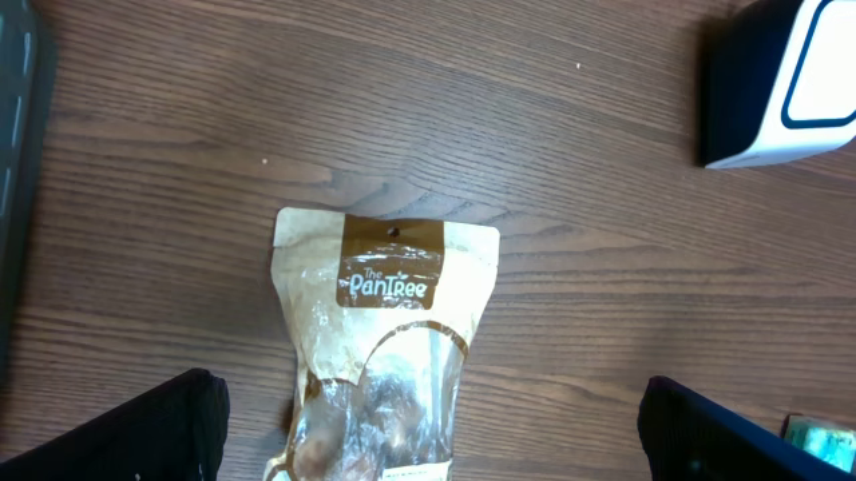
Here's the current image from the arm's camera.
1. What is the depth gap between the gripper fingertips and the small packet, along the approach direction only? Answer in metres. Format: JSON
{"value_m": 0.176}
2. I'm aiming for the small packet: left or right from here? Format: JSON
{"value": "left"}
